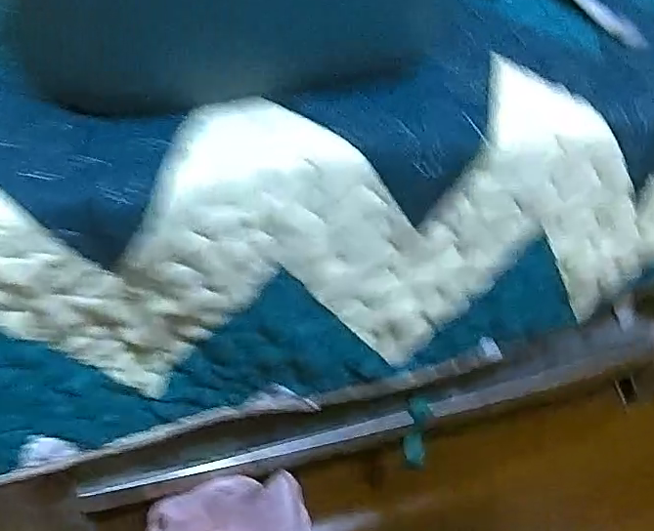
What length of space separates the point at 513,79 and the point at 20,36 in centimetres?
23.2

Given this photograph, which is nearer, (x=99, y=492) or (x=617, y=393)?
(x=99, y=492)

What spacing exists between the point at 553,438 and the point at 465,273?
0.35 metres

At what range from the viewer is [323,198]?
12.26 inches

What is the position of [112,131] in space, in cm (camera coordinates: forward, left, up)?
(29.4, 8.6, 5.7)

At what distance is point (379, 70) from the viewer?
33.0 centimetres

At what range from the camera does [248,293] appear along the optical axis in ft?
1.08

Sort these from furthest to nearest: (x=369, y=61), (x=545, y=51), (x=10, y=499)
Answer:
(x=10, y=499) > (x=545, y=51) > (x=369, y=61)

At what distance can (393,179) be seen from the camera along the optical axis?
319 mm

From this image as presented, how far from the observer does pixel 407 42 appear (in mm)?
328

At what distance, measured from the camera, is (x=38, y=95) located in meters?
0.31

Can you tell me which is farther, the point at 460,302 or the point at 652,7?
the point at 652,7

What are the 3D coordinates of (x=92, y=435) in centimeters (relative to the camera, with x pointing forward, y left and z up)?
(37.4, 12.5, -9.1)

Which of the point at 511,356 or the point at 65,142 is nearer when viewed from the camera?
the point at 65,142

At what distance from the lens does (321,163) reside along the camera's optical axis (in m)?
0.30

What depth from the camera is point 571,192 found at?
36.6 centimetres

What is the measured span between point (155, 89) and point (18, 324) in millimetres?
117

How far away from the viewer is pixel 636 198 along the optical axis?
0.39m

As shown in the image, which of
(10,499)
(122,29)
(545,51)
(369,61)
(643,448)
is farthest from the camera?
(643,448)

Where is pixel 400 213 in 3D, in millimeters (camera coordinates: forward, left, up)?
(332, -33, 24)

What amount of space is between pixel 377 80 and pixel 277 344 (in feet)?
0.45

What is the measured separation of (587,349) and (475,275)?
0.28 metres

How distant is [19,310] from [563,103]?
0.28 m
